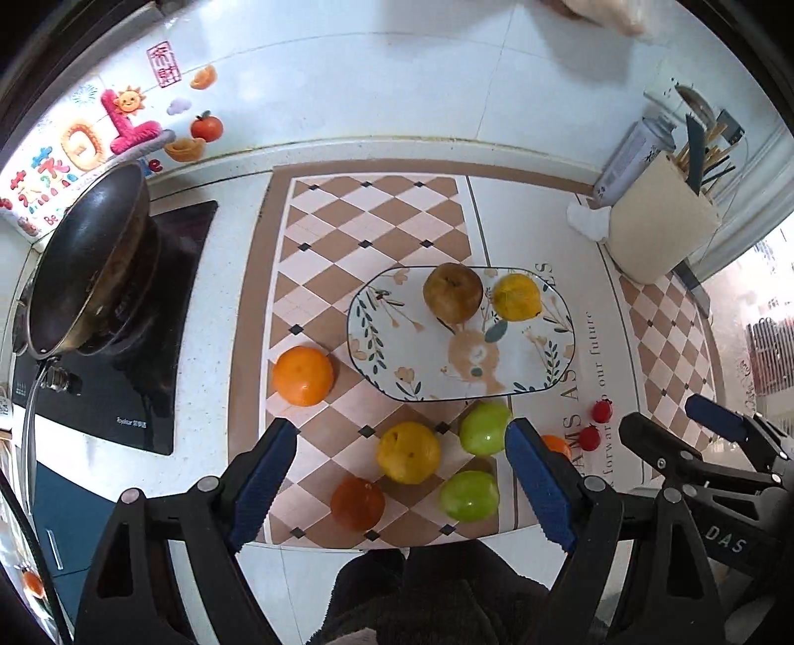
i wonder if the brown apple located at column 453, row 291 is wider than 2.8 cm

yes

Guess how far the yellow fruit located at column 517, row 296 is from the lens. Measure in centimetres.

32.1 cm

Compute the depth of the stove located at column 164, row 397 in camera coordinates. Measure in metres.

0.310 m

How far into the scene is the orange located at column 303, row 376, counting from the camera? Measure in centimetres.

29.2 cm

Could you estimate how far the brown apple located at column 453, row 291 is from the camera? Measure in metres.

0.311 m

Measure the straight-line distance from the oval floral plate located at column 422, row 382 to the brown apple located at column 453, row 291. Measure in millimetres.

104 mm

